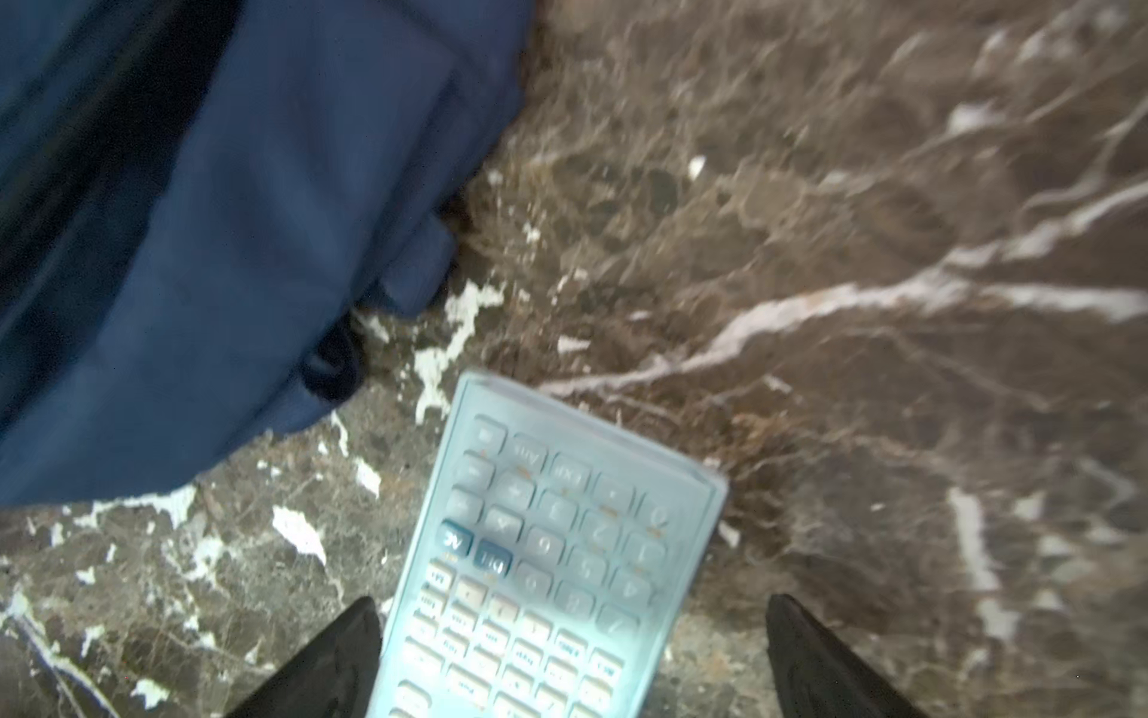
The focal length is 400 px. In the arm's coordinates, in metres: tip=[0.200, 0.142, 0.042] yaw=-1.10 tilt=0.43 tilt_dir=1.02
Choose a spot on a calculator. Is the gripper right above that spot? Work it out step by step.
Calculator: pixel (564, 529)
Spot straight below the gripper: (581, 545)
Offset right in the image: about -0.005 m
Offset up in the image: about 0.003 m
Image right, in the arm's axes = (cos(yaw), sin(yaw)) = (cos(-1.10), sin(-1.10)) = (0.454, -0.891)
Image up, in the arm's axes = (-sin(yaw), cos(yaw)) = (0.891, 0.454)
Move = offset right * image right + offset up * image up = -0.005 * (0.454, -0.891) + 0.003 * (0.891, 0.454) = (0.000, 0.006) m
Goal = tip + move = (0.200, 0.142) + (0.000, 0.006) = (0.200, 0.148) m
Distance to move = sqrt(0.000^2 + 0.006^2) = 0.006 m
Lined up (within 0.02 m)? 0.006 < 0.02, so yes
